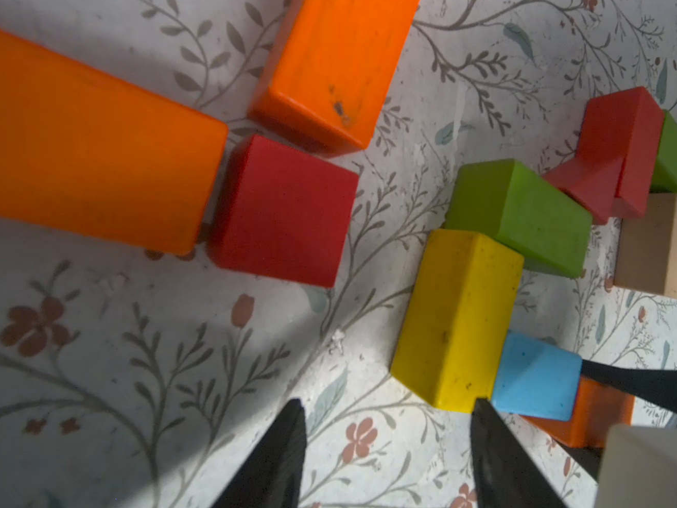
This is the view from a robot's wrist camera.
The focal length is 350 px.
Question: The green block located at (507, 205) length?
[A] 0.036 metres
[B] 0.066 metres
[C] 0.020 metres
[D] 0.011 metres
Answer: [B] 0.066 metres

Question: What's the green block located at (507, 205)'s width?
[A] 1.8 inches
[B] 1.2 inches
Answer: [B] 1.2 inches

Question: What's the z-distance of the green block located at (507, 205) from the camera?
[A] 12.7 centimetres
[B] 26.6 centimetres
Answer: [A] 12.7 centimetres

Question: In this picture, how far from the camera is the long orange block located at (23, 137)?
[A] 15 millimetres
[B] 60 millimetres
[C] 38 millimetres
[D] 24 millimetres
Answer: [B] 60 millimetres

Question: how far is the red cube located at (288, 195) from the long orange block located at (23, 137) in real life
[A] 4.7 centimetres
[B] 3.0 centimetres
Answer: [A] 4.7 centimetres

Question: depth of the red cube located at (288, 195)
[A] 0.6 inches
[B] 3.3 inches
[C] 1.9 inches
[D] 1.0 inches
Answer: [B] 3.3 inches

